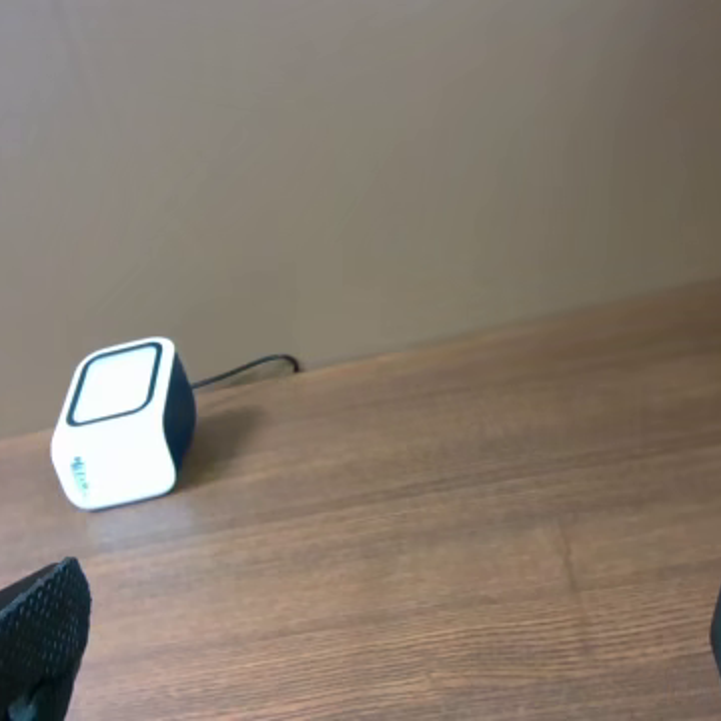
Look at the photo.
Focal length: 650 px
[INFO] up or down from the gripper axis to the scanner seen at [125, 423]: down
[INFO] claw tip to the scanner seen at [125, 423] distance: 43.7 cm
